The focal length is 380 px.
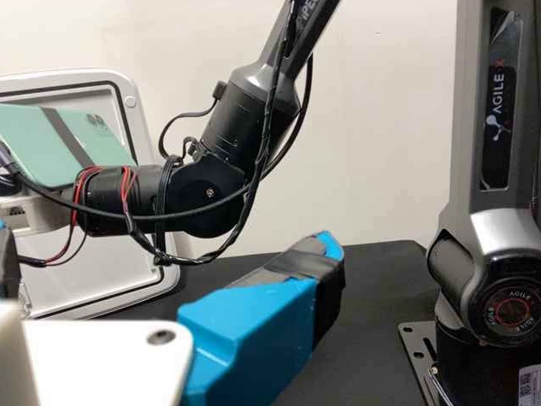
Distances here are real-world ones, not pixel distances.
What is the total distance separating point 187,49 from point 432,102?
43.6cm

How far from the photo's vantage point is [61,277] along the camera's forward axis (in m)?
0.586

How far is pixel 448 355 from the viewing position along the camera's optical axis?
31.1 cm

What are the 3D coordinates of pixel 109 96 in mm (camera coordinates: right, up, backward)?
(-235, 156, -564)

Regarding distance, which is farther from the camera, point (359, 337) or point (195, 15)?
point (195, 15)

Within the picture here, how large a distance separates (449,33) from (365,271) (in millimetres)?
425

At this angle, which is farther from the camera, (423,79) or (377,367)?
(423,79)

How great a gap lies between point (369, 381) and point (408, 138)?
0.452 metres

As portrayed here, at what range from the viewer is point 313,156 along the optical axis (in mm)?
709

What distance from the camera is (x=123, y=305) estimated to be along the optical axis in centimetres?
61.9

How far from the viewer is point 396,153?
0.704m

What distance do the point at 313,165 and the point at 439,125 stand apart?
23.4cm

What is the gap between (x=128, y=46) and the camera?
2.164 feet

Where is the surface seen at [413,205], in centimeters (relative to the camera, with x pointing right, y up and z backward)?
(27.1, -0.5, -72.9)

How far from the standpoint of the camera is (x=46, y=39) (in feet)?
2.138

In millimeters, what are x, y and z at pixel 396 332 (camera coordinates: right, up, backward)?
(152, -156, -463)

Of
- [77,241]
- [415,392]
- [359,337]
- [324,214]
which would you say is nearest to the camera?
[415,392]

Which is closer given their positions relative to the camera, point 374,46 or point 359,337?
point 359,337

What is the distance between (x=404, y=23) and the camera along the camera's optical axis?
65.1cm

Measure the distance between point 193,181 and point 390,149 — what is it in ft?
1.704

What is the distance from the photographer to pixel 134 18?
25.52 inches

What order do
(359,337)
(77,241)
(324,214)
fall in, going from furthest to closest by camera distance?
(324,214)
(77,241)
(359,337)

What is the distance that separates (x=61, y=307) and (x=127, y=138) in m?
0.276
